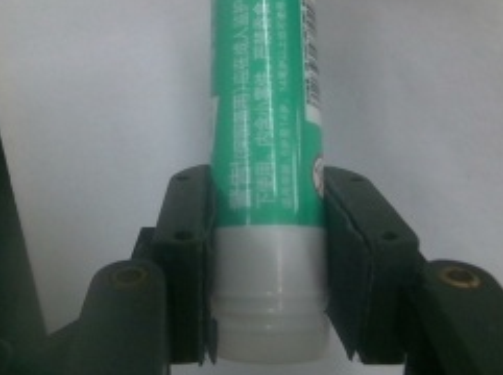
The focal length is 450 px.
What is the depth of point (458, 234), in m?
0.136
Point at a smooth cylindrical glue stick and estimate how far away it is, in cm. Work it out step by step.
Location: (270, 238)
Endpoints: (214, 145), (320, 141)
Size in the image = sqrt((320 - 214)**2 + (145 - 141)**2) = 106 px
Real size ~ 2.0 cm
Depth = focal length * real size / size in the image = 450 * 2.0 / 106 = 8.5 cm
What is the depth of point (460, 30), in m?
0.153
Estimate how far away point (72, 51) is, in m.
0.166
